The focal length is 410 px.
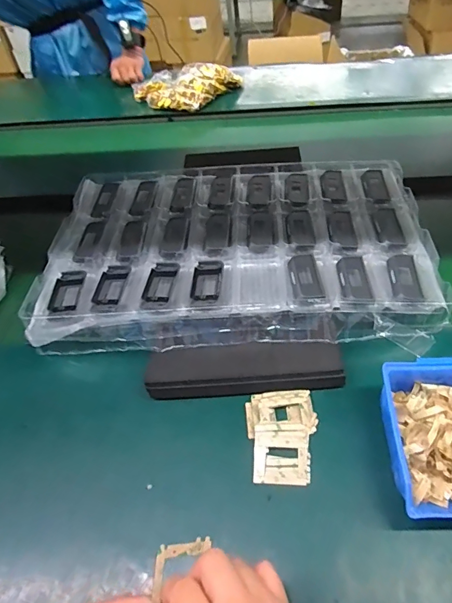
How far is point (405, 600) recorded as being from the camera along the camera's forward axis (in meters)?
0.35

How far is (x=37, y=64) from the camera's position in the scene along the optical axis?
1.30m

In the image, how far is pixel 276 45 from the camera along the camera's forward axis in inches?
65.43

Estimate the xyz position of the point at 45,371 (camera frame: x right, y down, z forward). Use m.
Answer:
(-0.217, 0.083, 0.539)

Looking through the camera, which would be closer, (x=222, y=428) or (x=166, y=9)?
(x=222, y=428)

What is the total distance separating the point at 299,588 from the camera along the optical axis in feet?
1.21

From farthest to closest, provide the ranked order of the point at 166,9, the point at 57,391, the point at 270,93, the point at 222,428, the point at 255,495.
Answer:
the point at 166,9, the point at 270,93, the point at 57,391, the point at 222,428, the point at 255,495

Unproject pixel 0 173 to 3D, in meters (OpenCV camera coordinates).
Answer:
(-0.540, -0.315, 1.037)

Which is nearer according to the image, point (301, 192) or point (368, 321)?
point (368, 321)

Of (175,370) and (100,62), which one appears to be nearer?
(175,370)

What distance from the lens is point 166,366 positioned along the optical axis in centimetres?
48.0

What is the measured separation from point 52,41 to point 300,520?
4.570ft

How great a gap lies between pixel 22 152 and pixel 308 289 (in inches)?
32.68

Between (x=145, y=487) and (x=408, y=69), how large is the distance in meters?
1.21

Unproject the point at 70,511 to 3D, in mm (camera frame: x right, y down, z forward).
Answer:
(-147, 201, 435)

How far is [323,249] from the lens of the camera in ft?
1.74

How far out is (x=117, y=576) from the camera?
1.289 feet

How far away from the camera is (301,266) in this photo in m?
0.52

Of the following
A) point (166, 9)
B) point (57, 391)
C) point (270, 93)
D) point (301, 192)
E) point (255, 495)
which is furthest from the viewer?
point (166, 9)

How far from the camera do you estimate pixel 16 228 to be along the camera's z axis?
0.70m

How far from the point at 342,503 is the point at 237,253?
31.0 centimetres

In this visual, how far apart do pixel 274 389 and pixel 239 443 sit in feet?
0.22

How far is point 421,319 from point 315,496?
0.779ft
